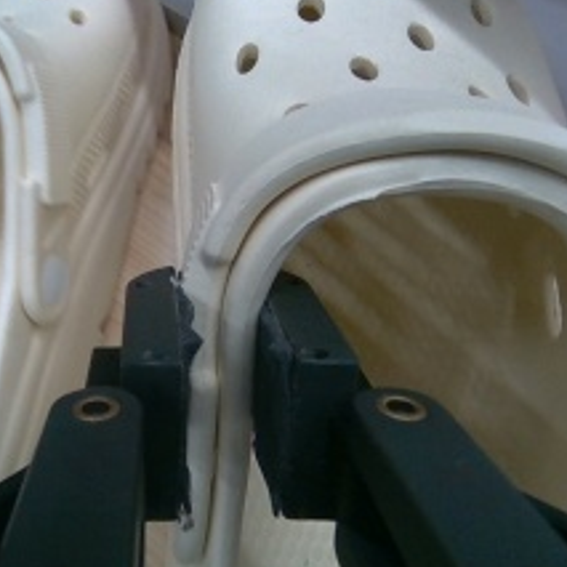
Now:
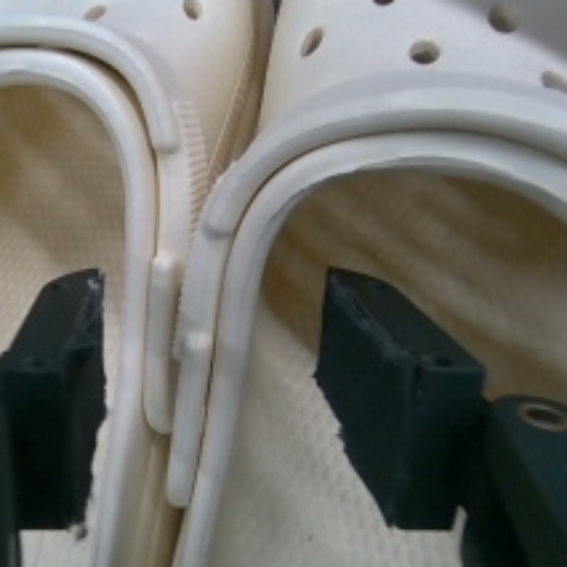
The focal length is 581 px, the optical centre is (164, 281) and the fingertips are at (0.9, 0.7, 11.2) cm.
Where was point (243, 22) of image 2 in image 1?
[124, 30]
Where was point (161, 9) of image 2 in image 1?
[53, 17]
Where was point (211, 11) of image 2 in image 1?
[93, 20]
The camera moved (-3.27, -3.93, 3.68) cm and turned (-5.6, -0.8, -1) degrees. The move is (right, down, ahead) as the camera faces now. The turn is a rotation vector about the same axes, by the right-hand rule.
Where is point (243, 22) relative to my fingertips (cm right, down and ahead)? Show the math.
Same point in image 1: (124, 30)
Lens distortion: small
With the camera's turn undone = (124, 30) rotated by (5.6, 0.8, 1) degrees = (135, -41)
Disparity in x = 135 - 243 = -108 px
Pixels from centre = 135 - 164 = -29 px
Depth = (focal length × move right - pixels from centre × move ahead) / disparity = (581 × (-3.27) - (-29) × 3.68) / (-108) = (-1899.87 - (-106.72)) / (-108) = -1793.15 / (-108) = 16.6 cm
Right of the camera = (x - centre x) × depth / focal length = (243 - 164) × 16.6 / 581 = 2.3 cm
Down from the camera = (y - centre y) × depth / focal length = (22 - 281) × 16.6 / 581 = -7.4 cm
From the fingertips = (right, down, depth) - fingertips = (2.3, -7.4, 16.6) - (0.9, 0.7, 11.2) = (1.4, -8.1, 5.4) cm
Between the fingers? no
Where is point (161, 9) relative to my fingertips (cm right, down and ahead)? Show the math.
Same point in image 1: (53, 17)
Lens distortion: small
With the camera's turn undone = (53, 17) rotated by (5.6, 0.8, 1) degrees = (61, -56)
Disparity in x = 61 - 161 = -100 px
Pixels from centre = 61 - 164 = -103 px
Depth = (focal length × move right - pixels from centre × move ahead) / disparity = (581 × (-3.27) - (-103) × 3.68) / (-100) = (-1899.87 - (-379.04)) / (-100) = -1520.83 / (-100) = 15.2 cm
Right of the camera = (x - centre x) × depth / focal length = (161 - 164) × 15.2 / 581 = -0.1 cm
Down from the camera = (y - centre y) × depth / focal length = (9 - 281) × 15.2 / 581 = -7.1 cm
From the fingertips = (right, down, depth) - fingertips = (-0.1, -7.1, 15.2) - (0.9, 0.7, 11.2) = (-1.0, -7.8, 4.0) cm
Between the fingers? no
